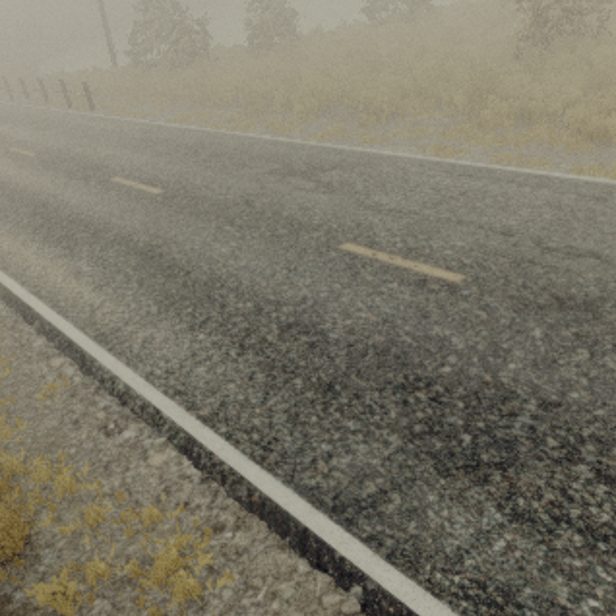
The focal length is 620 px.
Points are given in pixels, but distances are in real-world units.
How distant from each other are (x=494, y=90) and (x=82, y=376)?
11305 mm

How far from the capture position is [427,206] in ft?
32.6

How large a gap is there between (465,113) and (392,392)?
1006 centimetres

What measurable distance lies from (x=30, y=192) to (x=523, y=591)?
14.0 metres

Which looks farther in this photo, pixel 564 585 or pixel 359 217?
pixel 359 217

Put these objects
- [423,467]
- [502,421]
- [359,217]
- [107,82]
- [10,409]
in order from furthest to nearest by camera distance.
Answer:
[107,82] → [359,217] → [10,409] → [502,421] → [423,467]

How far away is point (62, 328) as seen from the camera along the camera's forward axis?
27.6 feet

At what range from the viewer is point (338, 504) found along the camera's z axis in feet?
16.0

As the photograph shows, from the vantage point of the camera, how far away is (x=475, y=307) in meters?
7.12

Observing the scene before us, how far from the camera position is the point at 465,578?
4146 mm

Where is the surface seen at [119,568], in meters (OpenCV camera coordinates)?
(-1.56, 2.15, 4.70)

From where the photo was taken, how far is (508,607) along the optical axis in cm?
392

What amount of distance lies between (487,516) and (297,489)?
1507mm

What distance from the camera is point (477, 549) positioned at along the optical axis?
14.2ft

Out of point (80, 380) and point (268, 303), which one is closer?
point (80, 380)

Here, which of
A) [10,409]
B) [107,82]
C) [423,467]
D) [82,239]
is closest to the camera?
[423,467]

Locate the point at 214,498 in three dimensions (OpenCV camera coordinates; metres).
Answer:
(-0.85, 1.72, 5.30)

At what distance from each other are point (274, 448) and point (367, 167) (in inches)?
302

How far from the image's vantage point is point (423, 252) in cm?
850

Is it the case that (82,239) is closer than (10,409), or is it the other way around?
(10,409)

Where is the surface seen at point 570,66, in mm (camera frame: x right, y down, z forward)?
(5770, -5199, 16055)

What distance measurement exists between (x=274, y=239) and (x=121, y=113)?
48.7 feet
